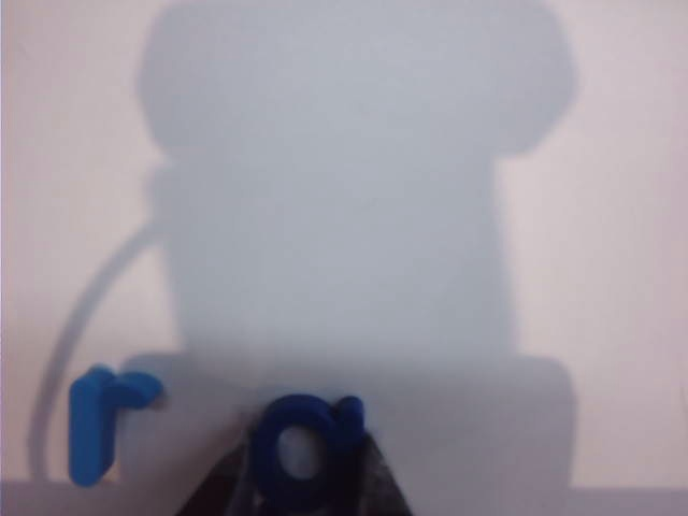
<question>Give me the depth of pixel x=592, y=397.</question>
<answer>10.0 centimeters</answer>
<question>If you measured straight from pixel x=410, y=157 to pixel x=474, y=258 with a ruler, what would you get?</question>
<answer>2.3 centimeters</answer>
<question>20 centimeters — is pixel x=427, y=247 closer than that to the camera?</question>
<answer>yes</answer>
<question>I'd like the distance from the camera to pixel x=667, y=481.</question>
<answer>10.3 centimeters</answer>
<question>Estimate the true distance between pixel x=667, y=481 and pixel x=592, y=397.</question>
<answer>2.6 centimeters</answer>
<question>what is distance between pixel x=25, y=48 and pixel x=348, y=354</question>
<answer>8.4 centimeters</answer>
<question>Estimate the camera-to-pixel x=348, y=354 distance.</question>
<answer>9.9 centimeters</answer>
